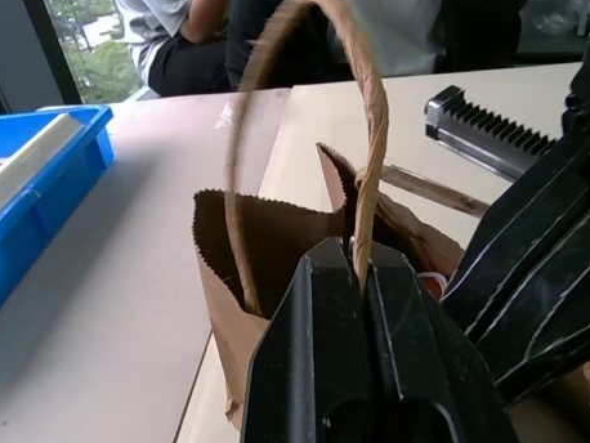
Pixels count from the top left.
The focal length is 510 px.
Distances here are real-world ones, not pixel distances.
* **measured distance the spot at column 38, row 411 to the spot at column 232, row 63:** 67.1 cm
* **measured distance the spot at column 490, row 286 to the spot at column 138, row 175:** 46.1 cm
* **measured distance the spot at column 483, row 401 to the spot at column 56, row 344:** 32.7 cm
